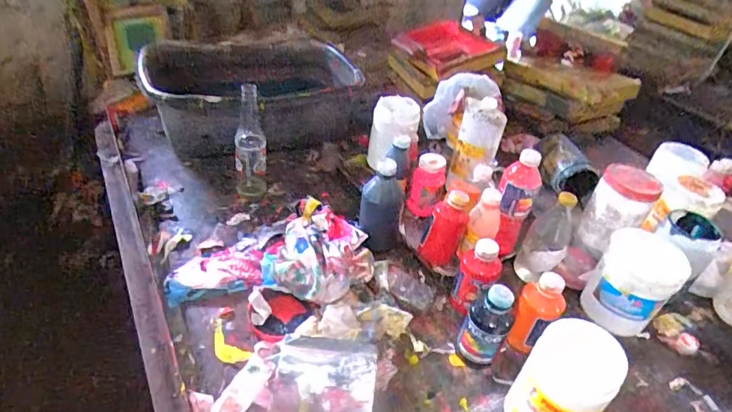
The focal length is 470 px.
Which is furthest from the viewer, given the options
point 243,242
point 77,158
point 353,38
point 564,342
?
point 353,38

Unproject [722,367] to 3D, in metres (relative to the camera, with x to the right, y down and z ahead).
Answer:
(0.559, 0.253, 0.735)

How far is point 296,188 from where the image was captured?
3.210 feet

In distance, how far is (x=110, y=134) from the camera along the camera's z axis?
1.04m

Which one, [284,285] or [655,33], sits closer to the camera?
[284,285]

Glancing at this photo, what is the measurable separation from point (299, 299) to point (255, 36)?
4.947ft

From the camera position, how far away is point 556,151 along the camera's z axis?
107.2 centimetres

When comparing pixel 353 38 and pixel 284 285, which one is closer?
pixel 284 285

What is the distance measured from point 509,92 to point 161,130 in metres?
0.91

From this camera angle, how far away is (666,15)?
173.0cm

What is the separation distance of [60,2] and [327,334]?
2.10 meters

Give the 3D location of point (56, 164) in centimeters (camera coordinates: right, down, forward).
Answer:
(-145.8, -19.6, 221.2)

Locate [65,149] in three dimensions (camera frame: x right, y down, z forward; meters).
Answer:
(-1.416, -0.267, 2.211)

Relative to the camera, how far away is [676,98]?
1.84m

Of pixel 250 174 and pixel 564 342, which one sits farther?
pixel 250 174

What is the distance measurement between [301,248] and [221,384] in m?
0.22

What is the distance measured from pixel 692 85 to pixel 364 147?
1.48m

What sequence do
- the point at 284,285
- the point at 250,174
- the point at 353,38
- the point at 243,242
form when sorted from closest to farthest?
the point at 284,285, the point at 243,242, the point at 250,174, the point at 353,38

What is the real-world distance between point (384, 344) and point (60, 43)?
7.320ft

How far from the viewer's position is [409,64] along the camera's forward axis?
1.29 m

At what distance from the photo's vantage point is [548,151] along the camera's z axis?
108.2cm

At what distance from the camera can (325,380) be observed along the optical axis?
1.957 ft

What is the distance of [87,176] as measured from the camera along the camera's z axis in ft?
7.24
